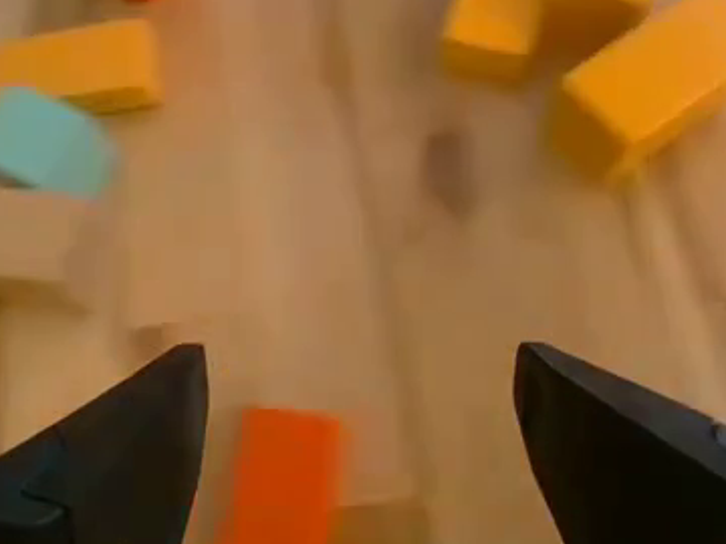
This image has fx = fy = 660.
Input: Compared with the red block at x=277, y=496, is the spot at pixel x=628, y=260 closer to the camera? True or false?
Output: false
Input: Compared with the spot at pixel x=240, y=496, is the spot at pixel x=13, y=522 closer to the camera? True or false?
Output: true
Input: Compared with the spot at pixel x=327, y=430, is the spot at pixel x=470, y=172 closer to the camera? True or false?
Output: false
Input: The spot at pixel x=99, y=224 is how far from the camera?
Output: 210mm
